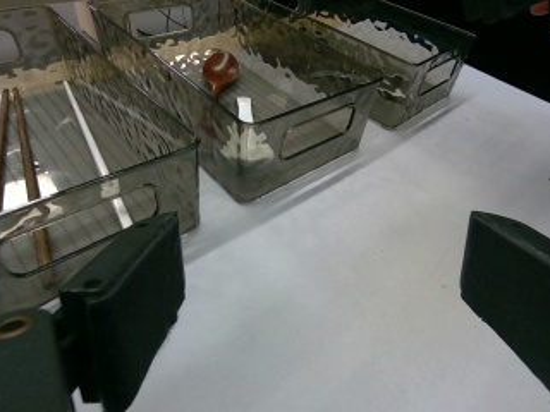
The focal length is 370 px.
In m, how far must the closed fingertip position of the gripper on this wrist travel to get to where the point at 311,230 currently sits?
0.18

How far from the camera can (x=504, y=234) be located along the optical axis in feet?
0.27

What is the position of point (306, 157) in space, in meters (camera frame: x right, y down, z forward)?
(0.027, -0.042, 0.317)

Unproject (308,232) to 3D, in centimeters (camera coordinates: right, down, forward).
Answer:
(2.6, 2.1, 28.9)

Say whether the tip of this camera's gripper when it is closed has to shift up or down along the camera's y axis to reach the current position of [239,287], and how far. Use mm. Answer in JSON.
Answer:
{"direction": "down", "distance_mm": 47}

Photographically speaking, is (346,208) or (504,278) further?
(346,208)

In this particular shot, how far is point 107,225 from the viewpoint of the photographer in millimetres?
271

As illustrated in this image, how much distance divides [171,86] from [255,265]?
16.4 cm

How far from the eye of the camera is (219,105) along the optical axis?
263mm

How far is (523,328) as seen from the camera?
0.08 m

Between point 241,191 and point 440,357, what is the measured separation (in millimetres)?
180

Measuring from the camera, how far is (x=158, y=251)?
0.08 m

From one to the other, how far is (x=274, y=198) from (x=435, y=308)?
0.15 metres

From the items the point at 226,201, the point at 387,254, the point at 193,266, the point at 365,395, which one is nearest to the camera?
the point at 365,395

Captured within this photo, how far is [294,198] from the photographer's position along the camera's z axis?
1.031 feet

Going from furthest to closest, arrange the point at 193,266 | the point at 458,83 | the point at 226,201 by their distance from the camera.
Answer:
the point at 458,83
the point at 226,201
the point at 193,266

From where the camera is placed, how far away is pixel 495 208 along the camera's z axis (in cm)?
33.2

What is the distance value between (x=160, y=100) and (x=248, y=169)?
0.12 m

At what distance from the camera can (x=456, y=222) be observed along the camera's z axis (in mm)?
313

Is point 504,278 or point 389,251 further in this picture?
point 389,251

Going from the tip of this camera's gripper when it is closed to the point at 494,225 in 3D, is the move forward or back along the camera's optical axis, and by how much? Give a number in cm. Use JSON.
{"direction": "back", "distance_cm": 2.8}

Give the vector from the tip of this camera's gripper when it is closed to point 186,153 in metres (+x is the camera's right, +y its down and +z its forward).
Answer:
(-0.068, -0.039, 0.112)

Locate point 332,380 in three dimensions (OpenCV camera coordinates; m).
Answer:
(0.033, 0.100, 0.211)

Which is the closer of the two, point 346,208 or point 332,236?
point 332,236

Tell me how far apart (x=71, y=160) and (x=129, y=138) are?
4.9 cm

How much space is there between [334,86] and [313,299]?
22.1cm

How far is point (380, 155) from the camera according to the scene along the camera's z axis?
0.37 m
